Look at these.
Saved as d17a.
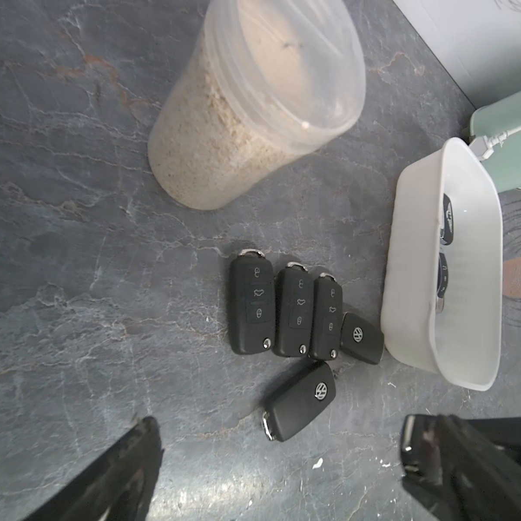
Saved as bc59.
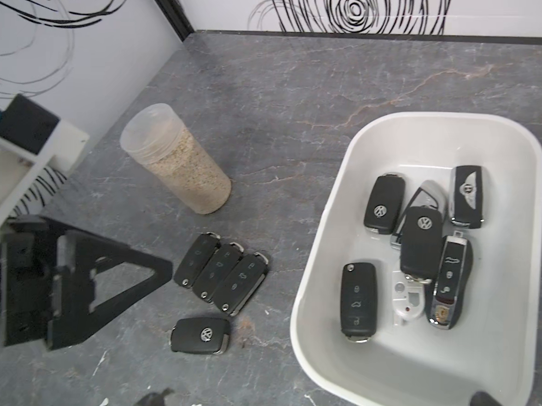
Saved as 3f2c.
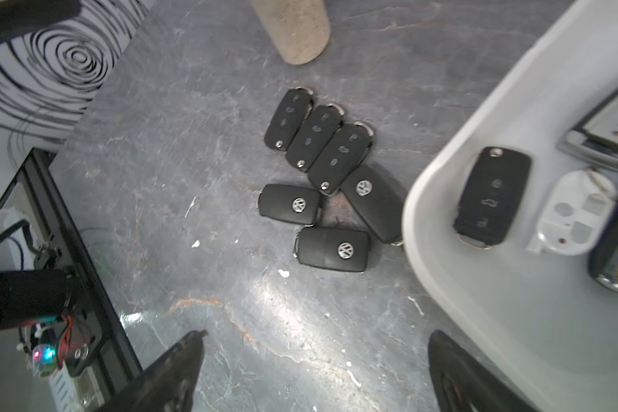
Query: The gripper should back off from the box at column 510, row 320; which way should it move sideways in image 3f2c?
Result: left
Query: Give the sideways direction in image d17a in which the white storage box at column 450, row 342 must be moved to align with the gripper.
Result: left
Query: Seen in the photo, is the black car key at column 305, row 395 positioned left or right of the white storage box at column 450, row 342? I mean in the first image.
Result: left
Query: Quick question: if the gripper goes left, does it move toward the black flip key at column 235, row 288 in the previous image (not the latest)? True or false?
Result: true
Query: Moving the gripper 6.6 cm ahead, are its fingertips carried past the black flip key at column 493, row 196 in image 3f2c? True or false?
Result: false
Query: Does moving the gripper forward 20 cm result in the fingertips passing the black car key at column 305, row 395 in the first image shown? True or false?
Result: true
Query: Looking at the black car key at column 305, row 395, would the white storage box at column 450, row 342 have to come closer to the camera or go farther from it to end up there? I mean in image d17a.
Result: closer
